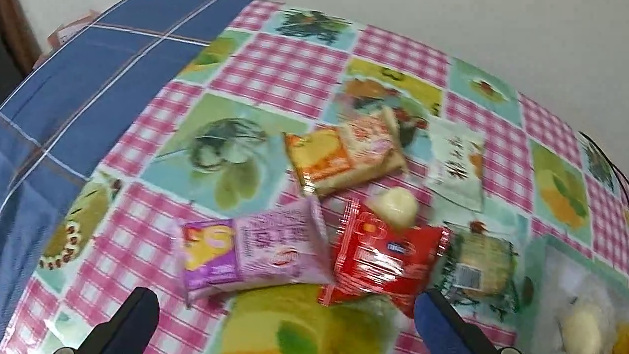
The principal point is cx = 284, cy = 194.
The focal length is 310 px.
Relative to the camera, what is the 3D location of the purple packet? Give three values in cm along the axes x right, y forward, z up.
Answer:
(-0.5, 18.8, -2.7)
